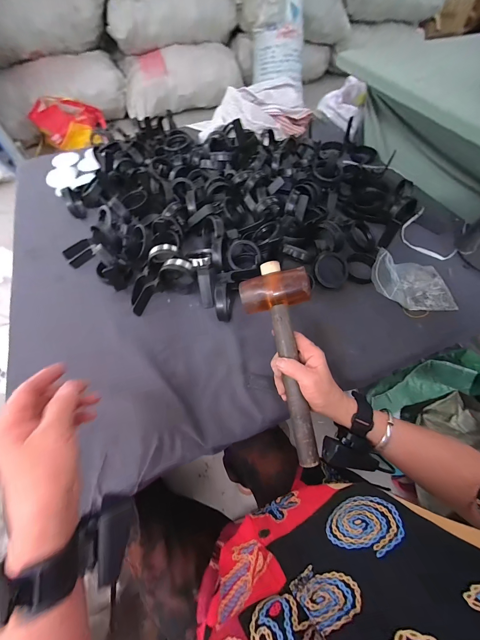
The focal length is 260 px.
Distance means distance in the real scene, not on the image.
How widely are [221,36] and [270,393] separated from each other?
2443 mm

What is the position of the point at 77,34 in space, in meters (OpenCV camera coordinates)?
(-0.995, -1.746, 1.598)

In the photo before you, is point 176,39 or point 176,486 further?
point 176,39

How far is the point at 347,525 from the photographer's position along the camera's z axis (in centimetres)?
26.2

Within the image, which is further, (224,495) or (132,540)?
(224,495)

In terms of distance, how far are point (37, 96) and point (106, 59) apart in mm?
483

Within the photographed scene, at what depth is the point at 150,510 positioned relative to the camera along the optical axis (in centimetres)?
40.1

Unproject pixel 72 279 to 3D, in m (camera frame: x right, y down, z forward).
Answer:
(-0.349, -0.084, 0.545)

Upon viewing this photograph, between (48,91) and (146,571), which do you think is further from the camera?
(48,91)

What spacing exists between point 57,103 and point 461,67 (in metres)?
2.058

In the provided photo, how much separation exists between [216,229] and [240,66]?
212.0cm

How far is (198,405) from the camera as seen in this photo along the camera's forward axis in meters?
0.407

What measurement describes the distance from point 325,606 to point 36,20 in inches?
104.82

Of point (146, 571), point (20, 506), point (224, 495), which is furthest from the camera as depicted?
point (224, 495)

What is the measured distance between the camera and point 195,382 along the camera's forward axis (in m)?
0.426

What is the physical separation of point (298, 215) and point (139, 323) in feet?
1.382

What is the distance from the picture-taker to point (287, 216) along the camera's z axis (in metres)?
0.559

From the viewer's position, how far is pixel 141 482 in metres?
0.358

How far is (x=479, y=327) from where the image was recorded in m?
0.690

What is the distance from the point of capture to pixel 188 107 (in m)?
1.840

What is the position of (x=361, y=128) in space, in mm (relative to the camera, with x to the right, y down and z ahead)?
(376, -596, 812)

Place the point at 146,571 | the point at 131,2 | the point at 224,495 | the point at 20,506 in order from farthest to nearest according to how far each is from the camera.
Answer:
the point at 131,2 > the point at 224,495 > the point at 146,571 > the point at 20,506

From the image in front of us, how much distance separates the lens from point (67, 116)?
1.584 m
